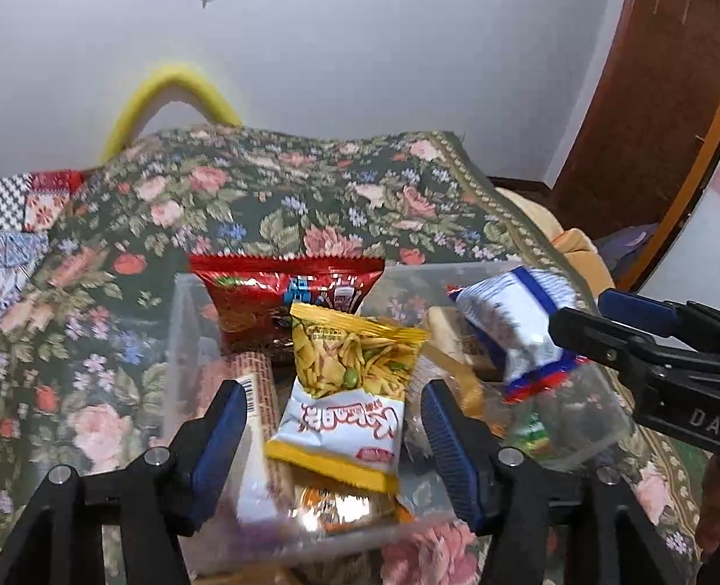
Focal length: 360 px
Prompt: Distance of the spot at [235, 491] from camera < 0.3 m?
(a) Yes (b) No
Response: a

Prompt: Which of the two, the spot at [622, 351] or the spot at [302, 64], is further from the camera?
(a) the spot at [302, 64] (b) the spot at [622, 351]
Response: a

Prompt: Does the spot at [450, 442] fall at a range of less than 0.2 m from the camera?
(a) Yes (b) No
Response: a

